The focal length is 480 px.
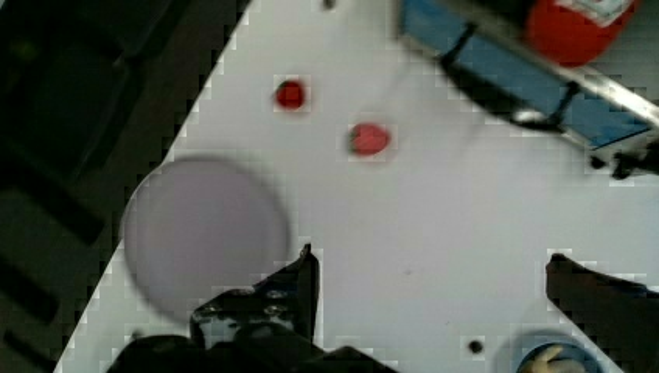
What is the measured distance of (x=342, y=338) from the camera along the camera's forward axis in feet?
1.84
